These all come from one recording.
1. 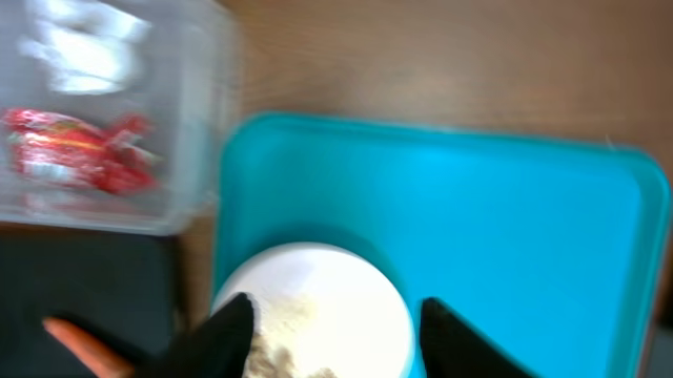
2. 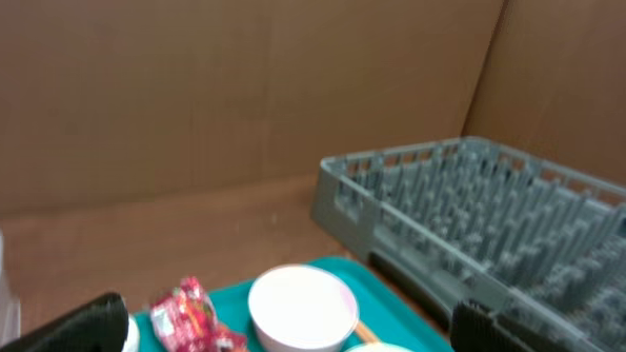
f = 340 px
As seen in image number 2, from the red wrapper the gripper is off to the right.
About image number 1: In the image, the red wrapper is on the left.
